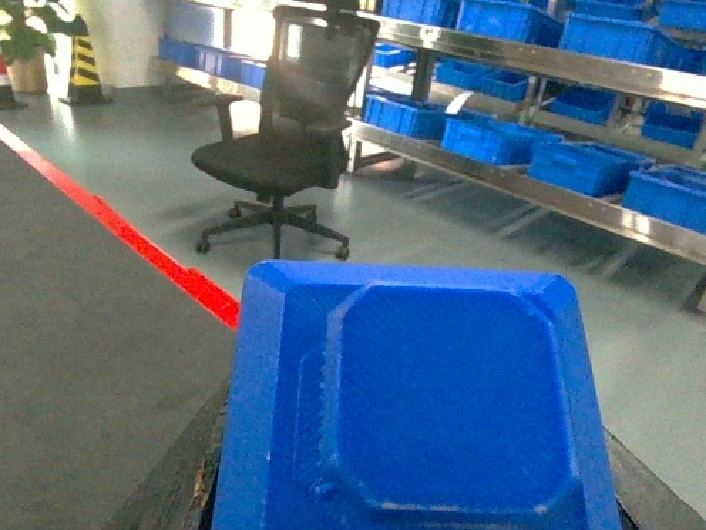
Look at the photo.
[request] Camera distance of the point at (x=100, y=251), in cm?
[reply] 72.0 cm
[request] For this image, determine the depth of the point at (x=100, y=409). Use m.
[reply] 0.477 m
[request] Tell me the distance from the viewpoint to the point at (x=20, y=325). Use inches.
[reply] 22.3 in
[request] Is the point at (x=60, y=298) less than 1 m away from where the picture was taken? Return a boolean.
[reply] True
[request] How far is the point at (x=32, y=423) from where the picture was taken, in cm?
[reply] 45.3 cm
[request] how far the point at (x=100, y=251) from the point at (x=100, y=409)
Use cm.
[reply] 29.9 cm
